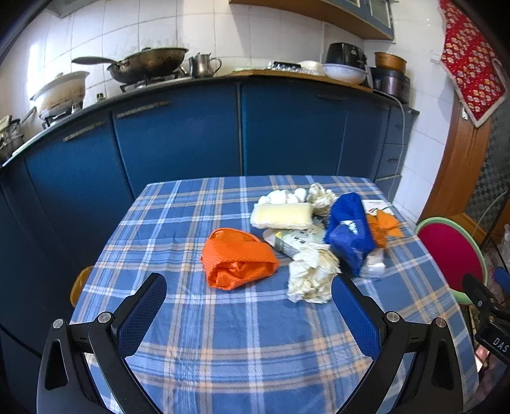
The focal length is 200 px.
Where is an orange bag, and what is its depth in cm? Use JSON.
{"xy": [234, 258], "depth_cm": 21.1}
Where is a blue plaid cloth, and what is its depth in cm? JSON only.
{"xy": [243, 350], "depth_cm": 16.4}
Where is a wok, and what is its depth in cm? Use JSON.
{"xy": [147, 63], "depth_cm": 44.4}
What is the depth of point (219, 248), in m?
0.225
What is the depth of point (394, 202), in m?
1.269
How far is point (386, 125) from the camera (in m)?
0.799
